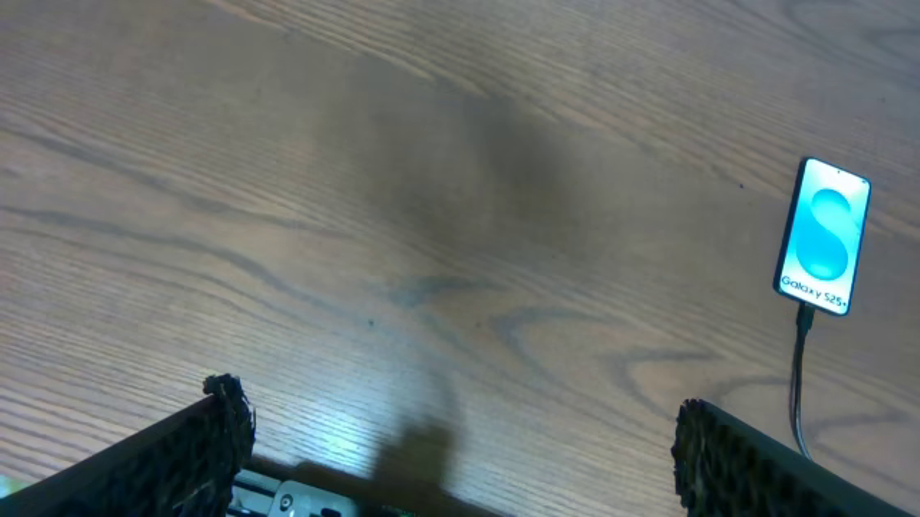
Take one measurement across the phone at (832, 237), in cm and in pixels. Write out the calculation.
True size ≈ 7.8 cm
Opposite edges: (785, 227), (859, 244)
Apparent size = √((859 − 785)² + (244 − 227)²) = 76 px
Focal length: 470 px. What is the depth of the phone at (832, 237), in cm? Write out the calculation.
Depth = focal length × true size / apparent size = 470 × 7.8 / 76 = 48.2 cm
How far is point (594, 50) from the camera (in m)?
0.502
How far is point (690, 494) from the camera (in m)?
0.094
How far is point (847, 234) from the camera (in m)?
0.473
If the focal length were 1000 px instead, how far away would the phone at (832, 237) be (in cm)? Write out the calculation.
Depth = focal length × true size / apparent size = 1000 × 7.8 / 76 = 102.6 cm
